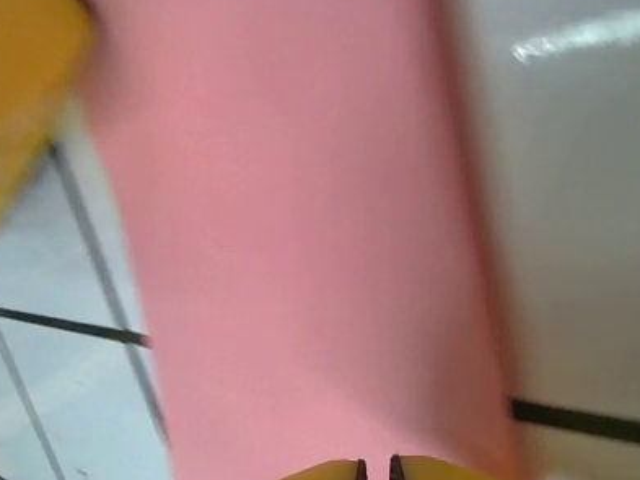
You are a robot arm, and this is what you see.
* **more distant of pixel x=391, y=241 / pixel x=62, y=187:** pixel x=62, y=187
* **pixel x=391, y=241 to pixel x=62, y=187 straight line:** 0.100 m
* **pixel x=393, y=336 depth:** 0.101 m
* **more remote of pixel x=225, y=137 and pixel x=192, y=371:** pixel x=192, y=371
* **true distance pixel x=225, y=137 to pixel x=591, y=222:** 0.064 m
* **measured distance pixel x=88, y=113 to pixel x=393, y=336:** 0.084 m
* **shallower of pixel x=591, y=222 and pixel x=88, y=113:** pixel x=591, y=222
